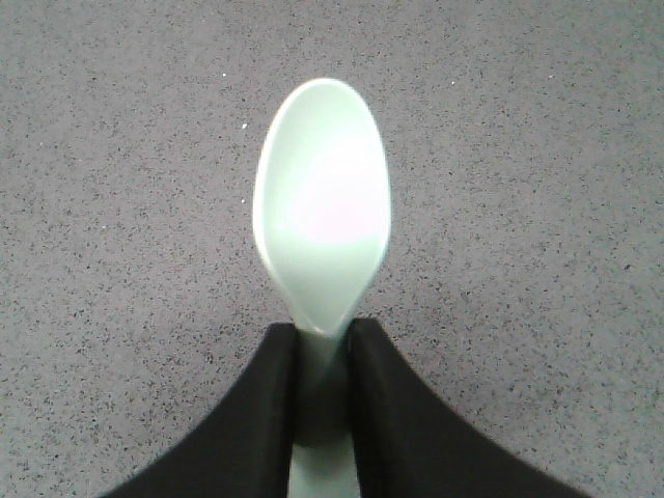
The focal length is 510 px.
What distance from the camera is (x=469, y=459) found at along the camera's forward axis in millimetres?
67

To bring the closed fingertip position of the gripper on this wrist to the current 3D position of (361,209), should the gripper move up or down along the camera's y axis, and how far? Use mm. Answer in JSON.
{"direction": "up", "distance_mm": 34}

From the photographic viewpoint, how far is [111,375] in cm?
36.9

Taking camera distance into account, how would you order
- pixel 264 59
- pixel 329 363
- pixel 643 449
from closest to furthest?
pixel 329 363
pixel 643 449
pixel 264 59

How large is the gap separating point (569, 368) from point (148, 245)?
0.328 m

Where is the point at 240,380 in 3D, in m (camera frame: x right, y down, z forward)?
(-0.014, 0.027, 0.089)

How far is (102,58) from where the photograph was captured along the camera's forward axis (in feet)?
1.627

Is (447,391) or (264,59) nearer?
(447,391)

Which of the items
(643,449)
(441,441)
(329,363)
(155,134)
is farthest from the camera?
(155,134)

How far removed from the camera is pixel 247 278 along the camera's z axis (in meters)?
0.399

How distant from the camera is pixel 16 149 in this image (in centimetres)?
45.1

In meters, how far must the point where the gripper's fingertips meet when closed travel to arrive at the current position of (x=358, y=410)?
0.020

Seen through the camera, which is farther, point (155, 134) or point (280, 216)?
point (155, 134)

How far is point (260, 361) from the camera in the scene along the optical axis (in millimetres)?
97

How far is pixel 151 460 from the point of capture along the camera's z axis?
345 mm

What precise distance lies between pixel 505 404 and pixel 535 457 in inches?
1.44

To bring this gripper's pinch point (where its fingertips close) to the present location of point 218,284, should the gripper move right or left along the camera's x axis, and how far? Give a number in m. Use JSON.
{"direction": "left", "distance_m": 0.080}

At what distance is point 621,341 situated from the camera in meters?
0.376

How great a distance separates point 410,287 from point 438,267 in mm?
29

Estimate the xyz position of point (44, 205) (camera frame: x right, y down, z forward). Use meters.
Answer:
(-0.229, -0.017, 0.428)

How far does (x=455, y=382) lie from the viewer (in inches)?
14.39

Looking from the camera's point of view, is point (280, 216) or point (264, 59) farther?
point (264, 59)

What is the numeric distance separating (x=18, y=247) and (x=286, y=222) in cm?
37.9

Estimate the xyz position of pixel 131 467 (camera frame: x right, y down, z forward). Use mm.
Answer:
(-126, 160, 343)

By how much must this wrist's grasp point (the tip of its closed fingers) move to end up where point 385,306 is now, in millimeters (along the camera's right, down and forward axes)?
(48, 30, 269)

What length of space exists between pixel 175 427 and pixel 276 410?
307 mm

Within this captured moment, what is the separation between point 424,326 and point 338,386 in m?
0.286
